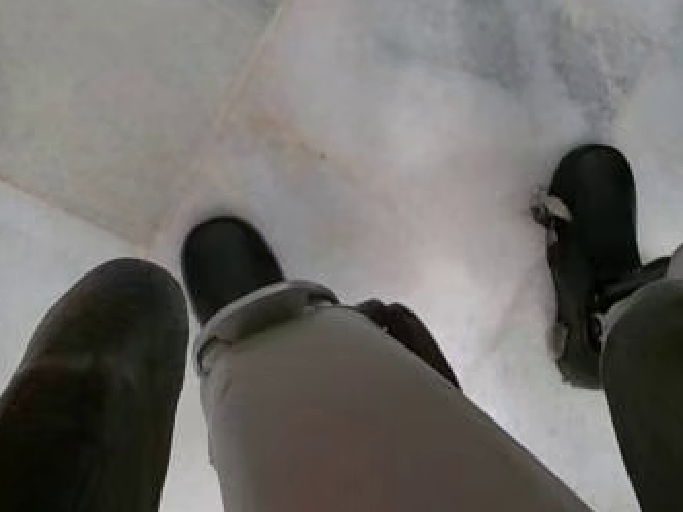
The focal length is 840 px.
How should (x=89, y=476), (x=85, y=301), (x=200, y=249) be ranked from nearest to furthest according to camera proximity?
(x=89, y=476), (x=85, y=301), (x=200, y=249)

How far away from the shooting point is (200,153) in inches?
24.23

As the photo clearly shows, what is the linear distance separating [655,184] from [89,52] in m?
0.450

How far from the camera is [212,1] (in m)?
0.605

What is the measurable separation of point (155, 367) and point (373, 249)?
56.3 cm

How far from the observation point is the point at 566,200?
65.3 centimetres

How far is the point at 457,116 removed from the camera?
0.646m

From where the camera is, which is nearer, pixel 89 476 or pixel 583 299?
pixel 89 476

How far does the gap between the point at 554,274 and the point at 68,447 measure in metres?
0.630

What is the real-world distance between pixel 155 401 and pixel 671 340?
0.054 m

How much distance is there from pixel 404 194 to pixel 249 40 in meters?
0.162

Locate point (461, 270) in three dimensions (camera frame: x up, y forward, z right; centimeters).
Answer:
(-1.1, 66.1, 9.5)

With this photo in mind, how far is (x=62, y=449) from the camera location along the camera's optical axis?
2.52 inches

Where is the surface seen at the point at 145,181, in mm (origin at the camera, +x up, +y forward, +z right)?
(54, 611, -144)

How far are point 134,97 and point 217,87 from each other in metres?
0.059

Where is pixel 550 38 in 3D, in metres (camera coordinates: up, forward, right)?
(0.169, 0.651, 0.161)

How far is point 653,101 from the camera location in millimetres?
672

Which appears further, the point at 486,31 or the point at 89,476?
the point at 486,31

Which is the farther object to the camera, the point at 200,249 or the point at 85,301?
the point at 200,249

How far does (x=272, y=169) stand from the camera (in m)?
0.627

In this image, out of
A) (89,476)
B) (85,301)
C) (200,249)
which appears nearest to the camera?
(89,476)

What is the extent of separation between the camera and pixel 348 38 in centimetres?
62.5

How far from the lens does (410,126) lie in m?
0.641
